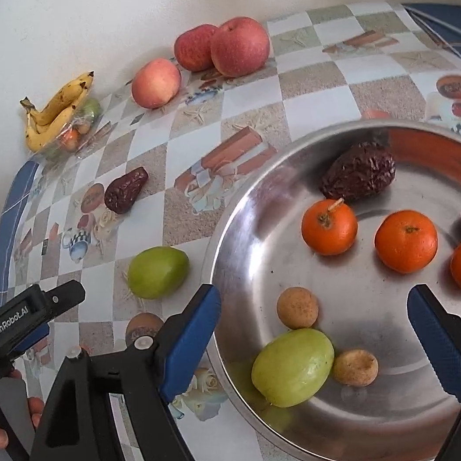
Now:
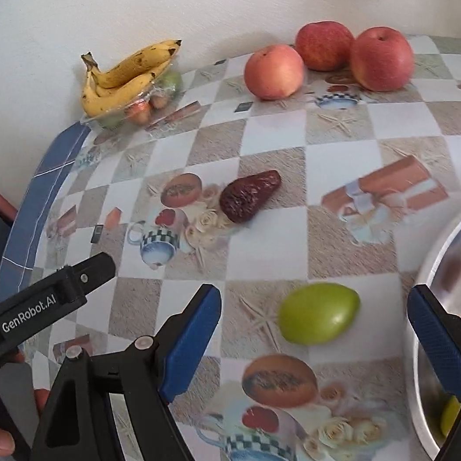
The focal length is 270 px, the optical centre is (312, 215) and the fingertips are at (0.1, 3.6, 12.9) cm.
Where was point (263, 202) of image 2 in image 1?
[137, 194]
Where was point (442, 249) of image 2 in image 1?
[239, 204]
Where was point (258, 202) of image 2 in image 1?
[130, 194]
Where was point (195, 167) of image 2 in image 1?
[100, 177]
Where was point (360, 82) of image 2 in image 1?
[221, 73]
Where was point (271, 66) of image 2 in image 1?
[146, 81]
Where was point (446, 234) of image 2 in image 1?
[244, 189]
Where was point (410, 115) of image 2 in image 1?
[259, 90]
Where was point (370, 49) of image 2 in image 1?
[219, 42]
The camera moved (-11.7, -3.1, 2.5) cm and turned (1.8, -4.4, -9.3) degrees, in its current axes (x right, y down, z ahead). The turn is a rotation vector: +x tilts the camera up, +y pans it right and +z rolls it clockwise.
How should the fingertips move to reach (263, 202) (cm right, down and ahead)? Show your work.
Match in image 1: (137, 194)
Lens distortion: too large to triangulate
Estimated depth ~ 21.9 cm
Right of the camera = (x - centre x) * depth / focal length = (263 - 312) * 21.9 / 270 = -4.0 cm
Down from the camera = (y - centre y) * depth / focal length = (202 - 215) * 21.9 / 270 = -1.1 cm
Offset = (right, down, depth) - fingertips = (-4.0, -1.1, 21.9) - (0.1, 3.6, 12.9) = (-4.1, -4.7, 9.0) cm
Between the fingers? no
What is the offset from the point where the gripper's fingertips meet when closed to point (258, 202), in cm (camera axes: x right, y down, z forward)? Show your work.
Match in image 1: (130, 194)
Lens distortion: too large to triangulate
Estimated depth ~ 21.4 cm
Right of the camera = (x - centre x) * depth / focal length = (258 - 312) * 21.4 / 270 = -4.3 cm
Down from the camera = (y - centre y) * depth / focal length = (202 - 215) * 21.4 / 270 = -1.0 cm
Offset = (right, down, depth) - fingertips = (-4.3, -1.0, 21.4) - (0.1, 3.6, 12.9) = (-4.4, -4.6, 8.5) cm
Between the fingers? no
